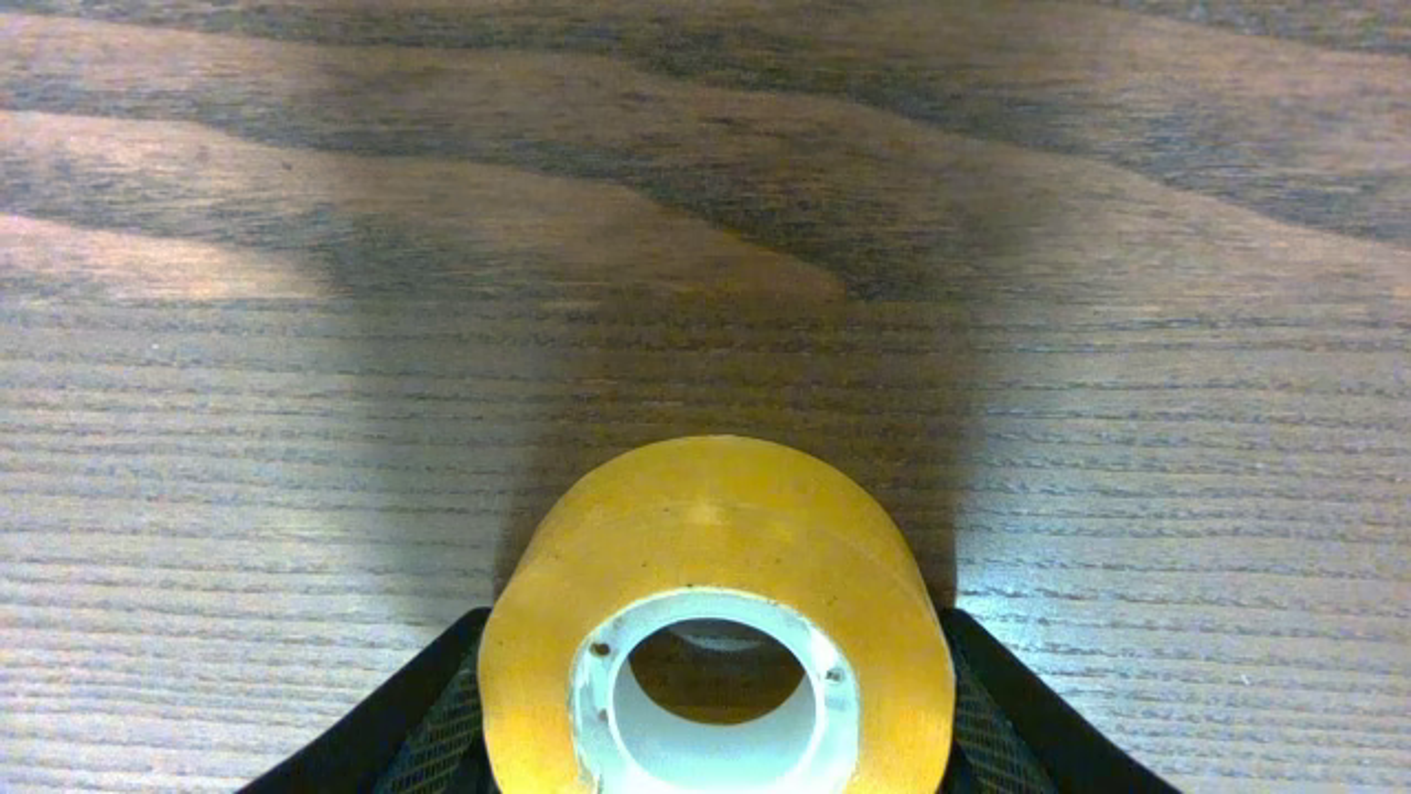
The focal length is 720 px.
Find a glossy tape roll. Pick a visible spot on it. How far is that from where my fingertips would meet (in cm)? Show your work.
Where the fingertips would meet: at (703, 650), depth ≈ 9.5 cm
Glossy tape roll: at (713, 532), depth ≈ 7.4 cm
Ahead = object depth - fingertip depth = 7.4 - 9.5 = -2.1 cm
Right of the fingertips ≈ 0.1 cm
Down from the fingertips ≈ -2.0 cm
Distance = √(ahead² + right² + down²) = √((-2.1)² + 0.1² + (-2.0)²) = 2.9 cm
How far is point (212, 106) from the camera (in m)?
0.08
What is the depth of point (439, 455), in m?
0.09
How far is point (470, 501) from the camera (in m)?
0.09
